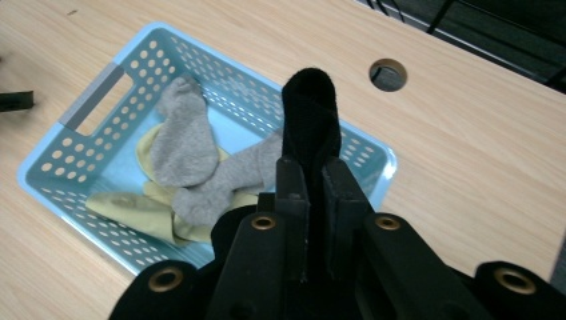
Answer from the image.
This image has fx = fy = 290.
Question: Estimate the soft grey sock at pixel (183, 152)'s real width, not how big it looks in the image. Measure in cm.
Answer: 6.0 centimetres

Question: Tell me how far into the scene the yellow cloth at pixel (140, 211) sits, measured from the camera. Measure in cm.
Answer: 28.8 centimetres

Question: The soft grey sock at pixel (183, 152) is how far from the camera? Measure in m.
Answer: 0.331 metres

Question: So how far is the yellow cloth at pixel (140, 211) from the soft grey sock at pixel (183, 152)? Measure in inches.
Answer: 3.1 inches

